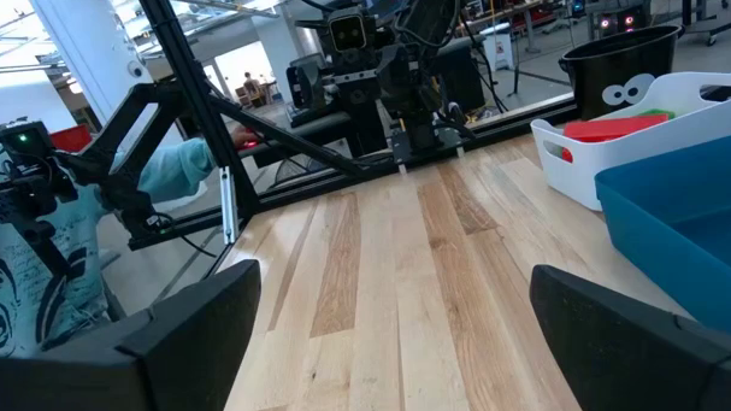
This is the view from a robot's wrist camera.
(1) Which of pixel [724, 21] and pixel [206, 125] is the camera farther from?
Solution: Pixel [724, 21]
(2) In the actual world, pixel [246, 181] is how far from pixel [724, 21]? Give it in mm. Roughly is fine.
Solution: 4947 millimetres
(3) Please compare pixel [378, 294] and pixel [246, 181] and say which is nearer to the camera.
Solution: Pixel [378, 294]
